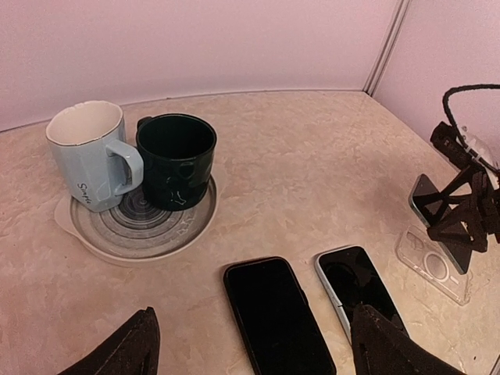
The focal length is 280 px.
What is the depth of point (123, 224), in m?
0.295
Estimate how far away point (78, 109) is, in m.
0.257
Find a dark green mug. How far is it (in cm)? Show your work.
Pixel: (176, 142)
Edge pixels: (176, 114), (176, 210)
Apparent size = 210 − 114 = 96 px
Physical size ≈ 11.5 cm
Distance from the camera = focal length × physical size ÷ apparent size = 280 × 11.5 ÷ 96 = 33.5 cm
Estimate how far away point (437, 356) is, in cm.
24.2
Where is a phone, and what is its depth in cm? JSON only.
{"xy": [283, 340], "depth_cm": 23.8}
